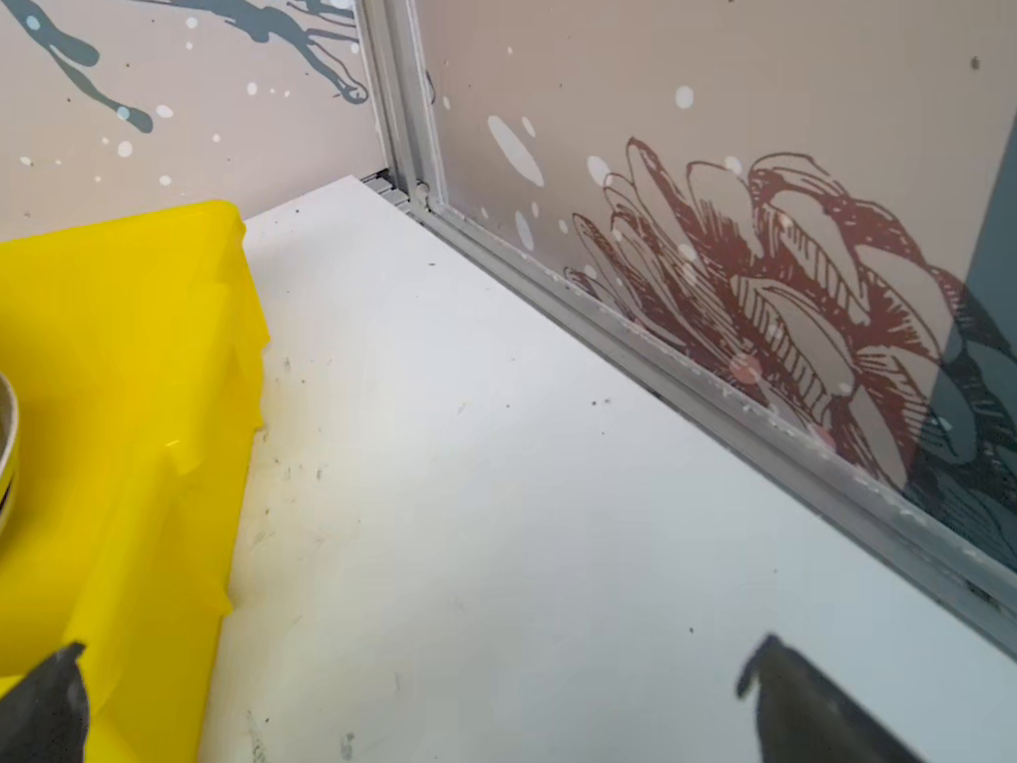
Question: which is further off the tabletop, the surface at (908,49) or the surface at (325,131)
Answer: The surface at (908,49) is higher.

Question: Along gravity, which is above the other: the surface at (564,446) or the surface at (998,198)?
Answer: The surface at (998,198) is higher.

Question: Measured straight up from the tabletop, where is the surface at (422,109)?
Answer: It's 3.9 centimetres up.

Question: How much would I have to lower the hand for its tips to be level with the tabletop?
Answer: I'd estimate 14.6 centimetres.

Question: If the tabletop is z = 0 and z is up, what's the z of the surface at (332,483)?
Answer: Its height is 0.0 centimetres.

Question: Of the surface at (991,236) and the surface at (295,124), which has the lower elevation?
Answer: It's the surface at (295,124).

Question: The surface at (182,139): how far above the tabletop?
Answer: It's 6.7 centimetres up.

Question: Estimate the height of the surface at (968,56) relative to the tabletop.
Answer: Its height is 15.0 centimetres.

